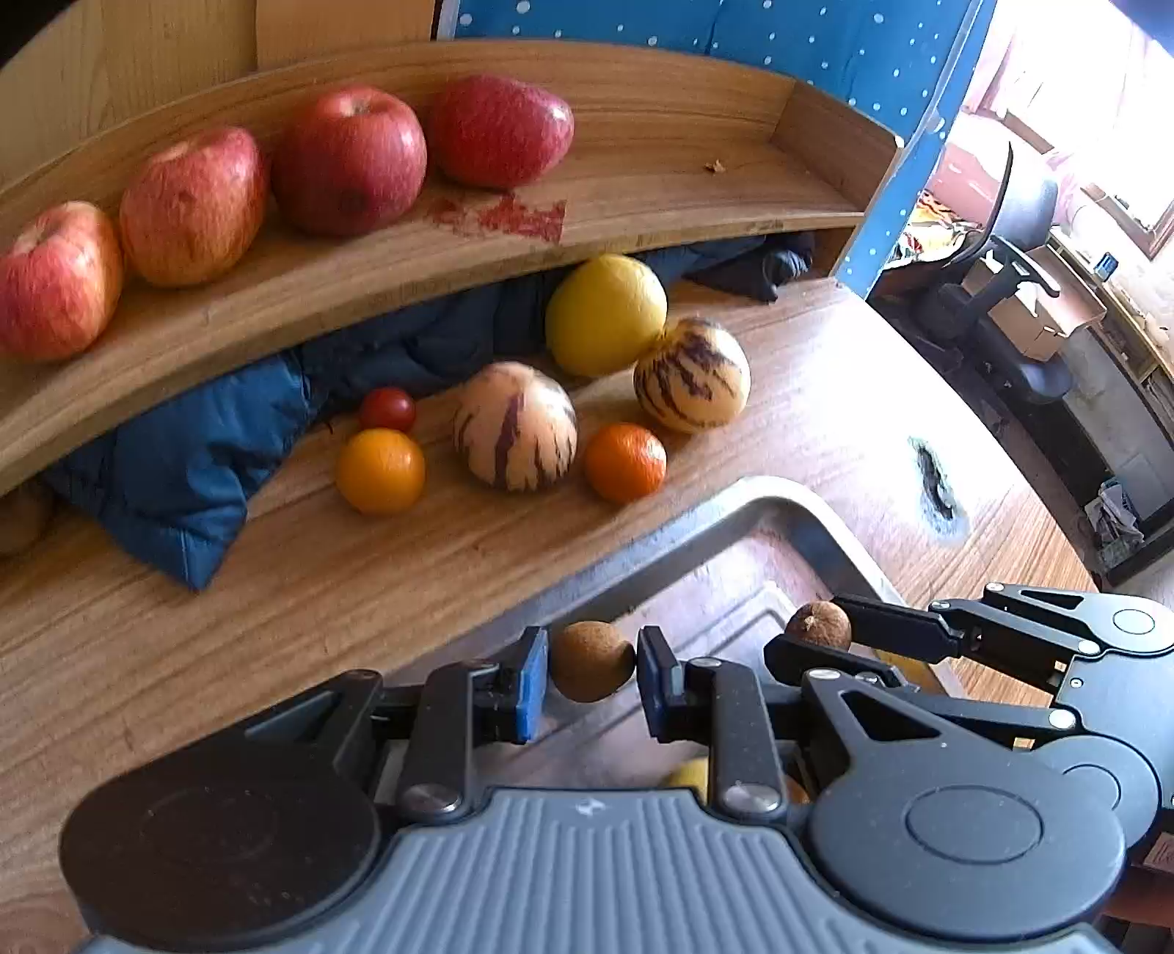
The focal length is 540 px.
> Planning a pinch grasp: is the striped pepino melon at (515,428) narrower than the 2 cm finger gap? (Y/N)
N
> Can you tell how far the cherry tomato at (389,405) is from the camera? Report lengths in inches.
8.4 in
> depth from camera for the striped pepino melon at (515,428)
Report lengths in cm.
19.3 cm
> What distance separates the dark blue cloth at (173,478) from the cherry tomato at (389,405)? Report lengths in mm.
95 mm
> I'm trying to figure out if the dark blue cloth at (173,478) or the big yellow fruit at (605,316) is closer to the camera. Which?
The dark blue cloth
